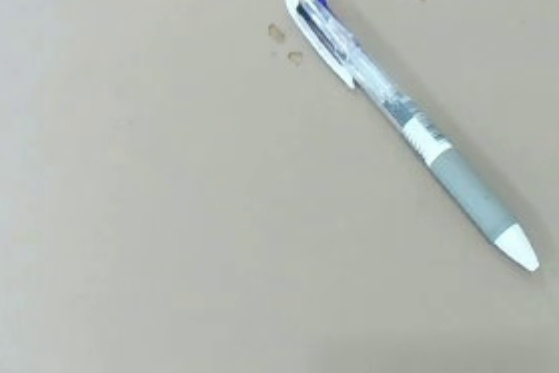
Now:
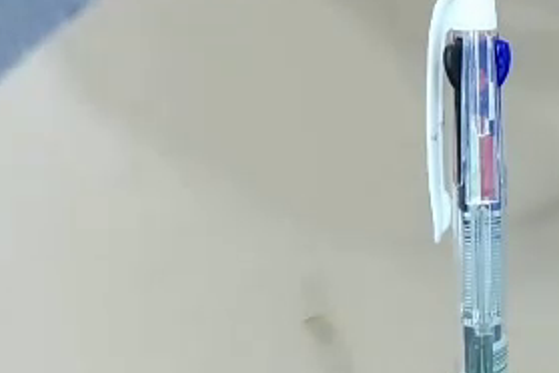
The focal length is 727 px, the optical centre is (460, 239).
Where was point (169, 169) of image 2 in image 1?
out of view
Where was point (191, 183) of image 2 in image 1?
out of view
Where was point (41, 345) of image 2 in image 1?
out of view
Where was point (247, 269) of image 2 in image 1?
out of view
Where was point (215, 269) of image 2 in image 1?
out of view
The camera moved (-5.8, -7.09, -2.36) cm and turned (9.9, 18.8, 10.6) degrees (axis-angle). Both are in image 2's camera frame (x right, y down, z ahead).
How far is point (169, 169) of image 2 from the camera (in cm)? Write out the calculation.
In image 1: out of view, so can't triangulate
Depth ≈ 28.1 cm
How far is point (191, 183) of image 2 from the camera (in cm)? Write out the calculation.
In image 1: out of view, so can't triangulate
Depth ≈ 28.1 cm
